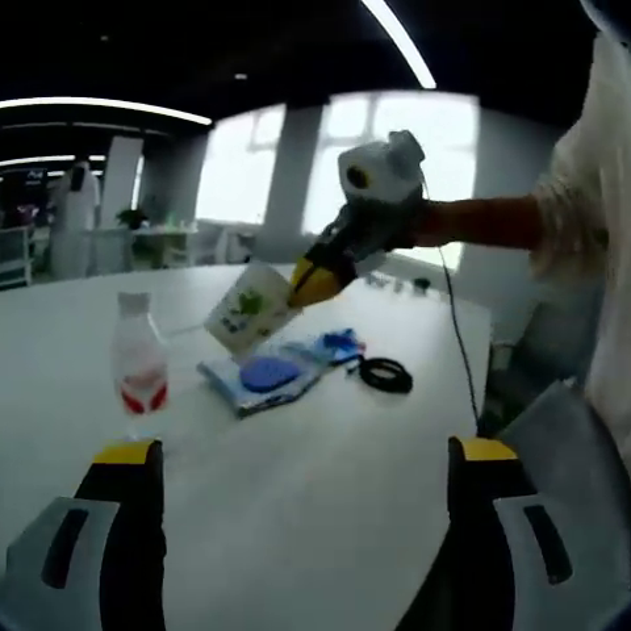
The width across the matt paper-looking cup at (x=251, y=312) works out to 6 centimetres.
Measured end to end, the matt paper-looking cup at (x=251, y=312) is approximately 8 centimetres.
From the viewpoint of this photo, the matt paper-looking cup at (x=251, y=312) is 25 centimetres away.
